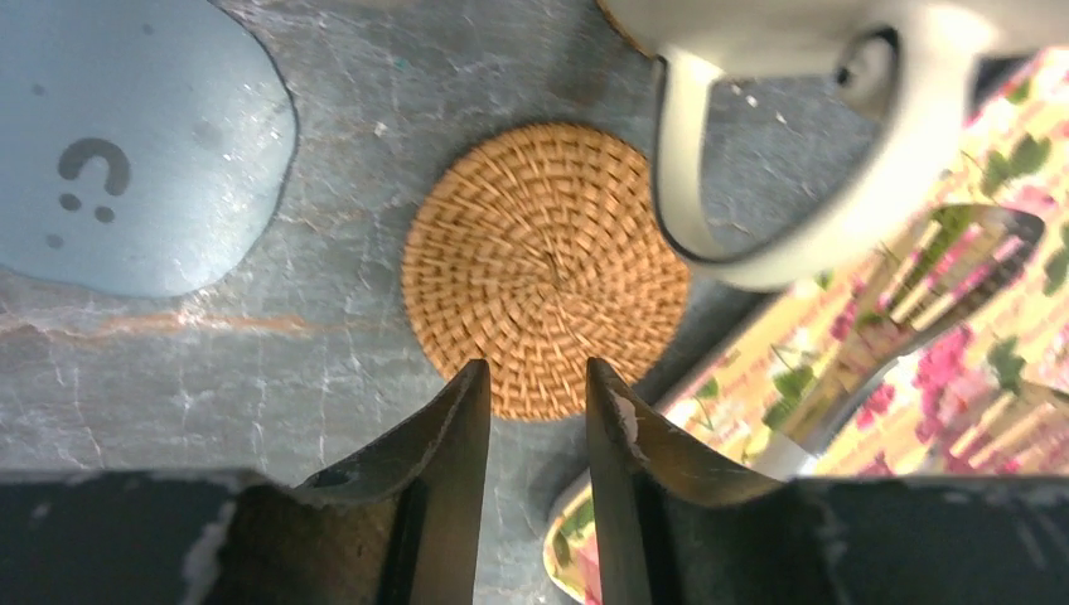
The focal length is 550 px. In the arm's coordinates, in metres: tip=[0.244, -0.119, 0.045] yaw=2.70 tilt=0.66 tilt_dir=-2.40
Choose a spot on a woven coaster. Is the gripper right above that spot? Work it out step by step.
Woven coaster: pixel (547, 277)
Going straight down, the gripper lands at: (509, 335)
Offset right in the picture: about 0.013 m
Offset up in the picture: about 0.018 m
Picture right, in the arm's axes = (cos(yaw), sin(yaw)) = (cos(2.70), sin(2.70)) = (-0.904, 0.427)
Picture up, in the arm's axes = (-sin(yaw), cos(yaw)) = (-0.427, -0.904)
Move = offset right * picture right + offset up * picture up = 0.013 * (-0.904, 0.427) + 0.018 * (-0.427, -0.904) = (-0.019, -0.011) m
Target = tip + move = (0.244, -0.119) + (-0.019, -0.011) = (0.225, -0.130) m
Distance to move = sqrt((-0.019)^2 + (-0.011)^2) = 0.022 m
Lined up (within 0.02 m)? 0.022 >= 0.02, so no
